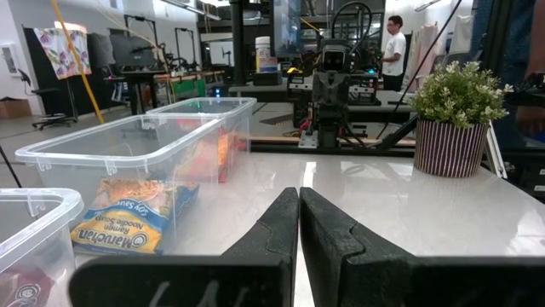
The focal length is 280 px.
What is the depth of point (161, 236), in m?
0.36
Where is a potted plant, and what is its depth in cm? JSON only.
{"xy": [456, 102], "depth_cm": 53.1}
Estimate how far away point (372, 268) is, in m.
0.05
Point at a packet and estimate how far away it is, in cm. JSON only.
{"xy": [129, 217], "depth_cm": 37.0}
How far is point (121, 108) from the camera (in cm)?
412.7
